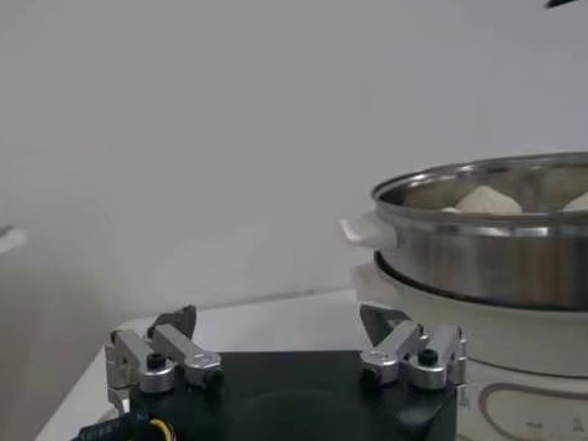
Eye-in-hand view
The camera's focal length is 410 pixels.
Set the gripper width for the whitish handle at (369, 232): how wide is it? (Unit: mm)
48
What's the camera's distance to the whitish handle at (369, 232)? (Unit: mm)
393
